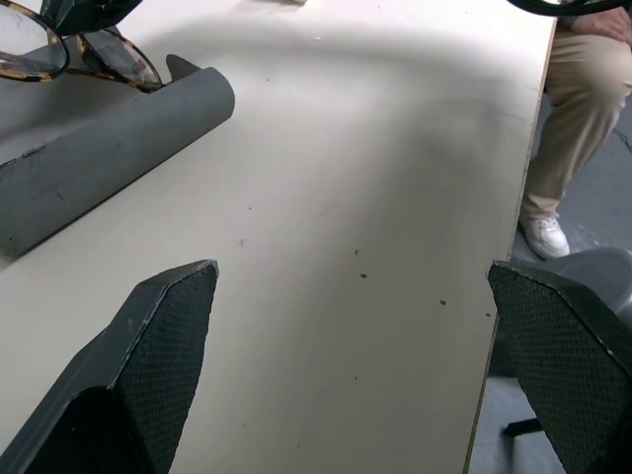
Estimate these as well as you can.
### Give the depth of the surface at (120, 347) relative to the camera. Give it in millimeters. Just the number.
62

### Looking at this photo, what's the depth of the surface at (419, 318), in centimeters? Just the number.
15.9

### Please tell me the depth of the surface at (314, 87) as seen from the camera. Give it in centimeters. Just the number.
28.6

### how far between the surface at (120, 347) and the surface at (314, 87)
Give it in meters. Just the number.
0.261

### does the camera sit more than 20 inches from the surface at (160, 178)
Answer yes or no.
no

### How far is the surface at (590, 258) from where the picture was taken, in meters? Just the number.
0.355

